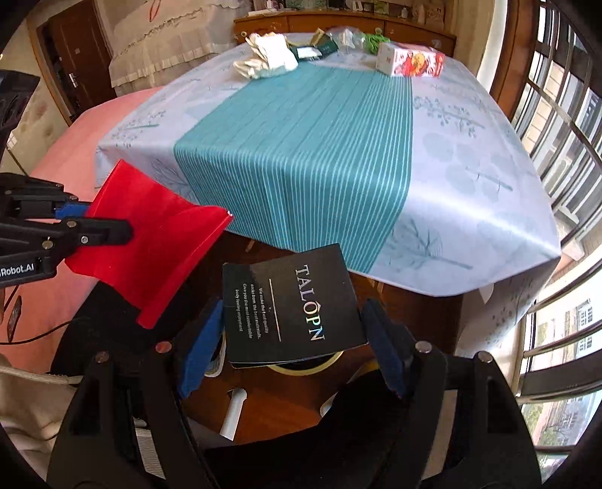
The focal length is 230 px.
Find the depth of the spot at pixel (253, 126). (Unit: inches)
8.1 in

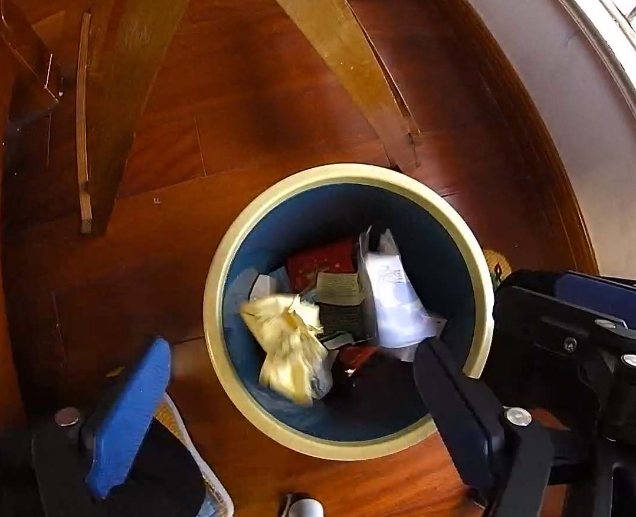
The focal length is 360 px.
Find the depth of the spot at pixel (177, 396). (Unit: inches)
18.0 in

